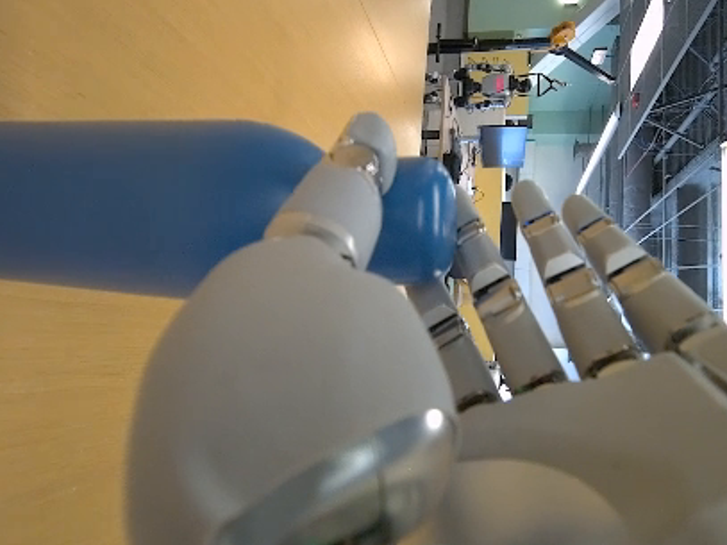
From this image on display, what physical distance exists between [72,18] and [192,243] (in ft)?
0.73

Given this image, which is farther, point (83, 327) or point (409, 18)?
point (409, 18)

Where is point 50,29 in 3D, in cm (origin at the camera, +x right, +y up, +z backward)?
(-18.3, 13.4, -28.2)

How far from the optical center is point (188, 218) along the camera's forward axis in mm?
160

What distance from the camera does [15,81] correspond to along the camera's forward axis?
26.6 cm

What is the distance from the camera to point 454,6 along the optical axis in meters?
5.82

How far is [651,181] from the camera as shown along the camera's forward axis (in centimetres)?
485.0

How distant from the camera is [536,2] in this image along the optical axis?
5477 millimetres

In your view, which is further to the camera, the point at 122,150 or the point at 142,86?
the point at 142,86

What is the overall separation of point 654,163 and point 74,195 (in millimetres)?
6356

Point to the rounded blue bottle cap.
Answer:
(415, 222)

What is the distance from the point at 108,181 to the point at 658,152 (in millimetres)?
6337

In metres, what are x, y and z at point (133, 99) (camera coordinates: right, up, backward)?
(-0.166, 0.118, -0.336)

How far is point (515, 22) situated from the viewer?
5617mm

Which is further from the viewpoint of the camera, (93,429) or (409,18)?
(409,18)

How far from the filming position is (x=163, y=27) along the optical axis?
0.36 m

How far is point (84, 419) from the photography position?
12.17 inches

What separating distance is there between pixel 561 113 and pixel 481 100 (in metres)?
2.19
